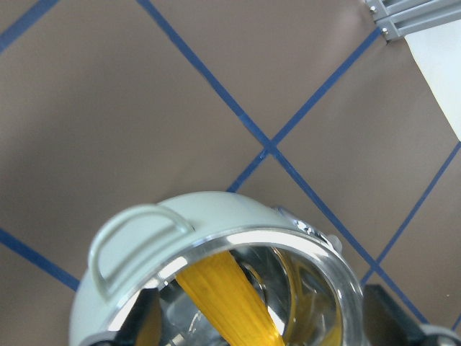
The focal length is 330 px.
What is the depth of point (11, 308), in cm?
29.8
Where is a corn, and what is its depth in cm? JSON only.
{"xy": [227, 303], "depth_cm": 27.5}
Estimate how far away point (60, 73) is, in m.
0.289
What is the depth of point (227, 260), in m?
0.275
